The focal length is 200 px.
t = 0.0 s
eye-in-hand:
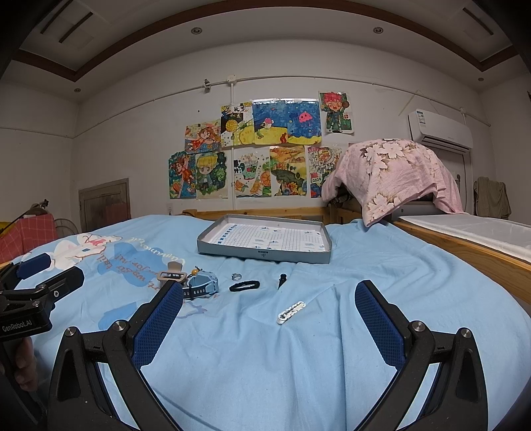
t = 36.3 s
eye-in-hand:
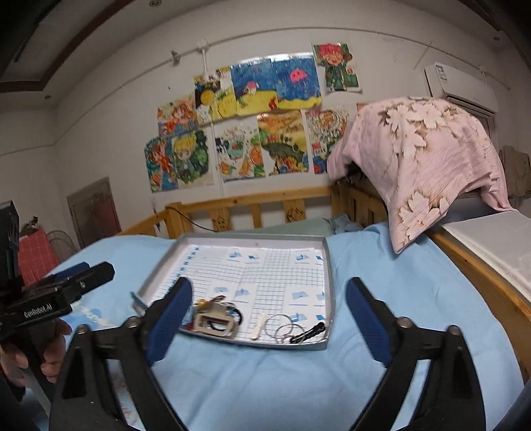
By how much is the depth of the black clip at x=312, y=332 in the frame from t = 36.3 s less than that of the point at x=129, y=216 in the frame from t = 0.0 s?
132 centimeters.
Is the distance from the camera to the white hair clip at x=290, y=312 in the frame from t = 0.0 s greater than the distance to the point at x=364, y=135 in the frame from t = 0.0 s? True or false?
False.
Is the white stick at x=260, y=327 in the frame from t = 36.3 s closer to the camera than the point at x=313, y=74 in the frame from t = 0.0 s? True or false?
True.
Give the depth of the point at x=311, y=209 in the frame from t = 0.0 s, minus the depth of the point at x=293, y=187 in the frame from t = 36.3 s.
25 centimeters.
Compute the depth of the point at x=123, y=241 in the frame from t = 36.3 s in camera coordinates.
49 centimeters.
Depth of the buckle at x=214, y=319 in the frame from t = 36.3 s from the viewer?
28 centimeters.
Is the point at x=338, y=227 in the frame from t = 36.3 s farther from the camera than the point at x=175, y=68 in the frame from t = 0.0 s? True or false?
False.
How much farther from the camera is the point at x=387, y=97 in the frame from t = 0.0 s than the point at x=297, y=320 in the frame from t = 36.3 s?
97 centimeters.
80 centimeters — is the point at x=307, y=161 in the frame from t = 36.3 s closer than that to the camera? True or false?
False.
